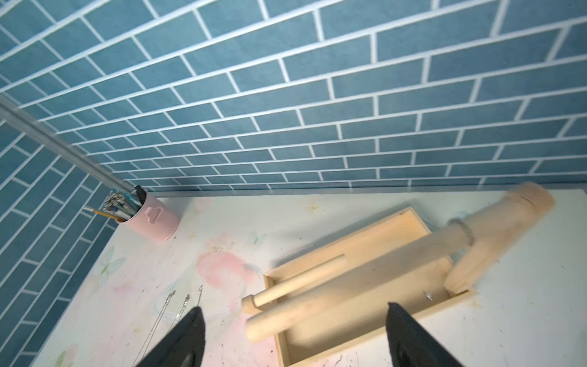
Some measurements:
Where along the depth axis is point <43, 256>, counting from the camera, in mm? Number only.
581
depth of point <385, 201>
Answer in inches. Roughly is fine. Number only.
18
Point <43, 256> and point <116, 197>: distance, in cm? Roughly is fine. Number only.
36
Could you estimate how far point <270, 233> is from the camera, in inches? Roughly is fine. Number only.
20
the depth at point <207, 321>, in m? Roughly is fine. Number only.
0.44
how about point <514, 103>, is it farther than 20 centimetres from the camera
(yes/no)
Yes.
